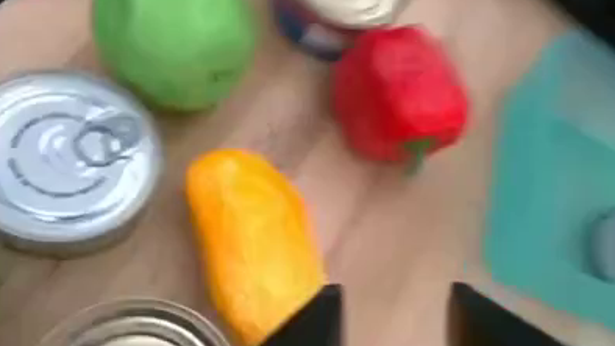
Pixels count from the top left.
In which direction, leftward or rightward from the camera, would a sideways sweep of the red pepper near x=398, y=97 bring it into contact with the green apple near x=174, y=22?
Leftward.

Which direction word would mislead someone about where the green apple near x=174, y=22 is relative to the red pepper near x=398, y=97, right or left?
Right.

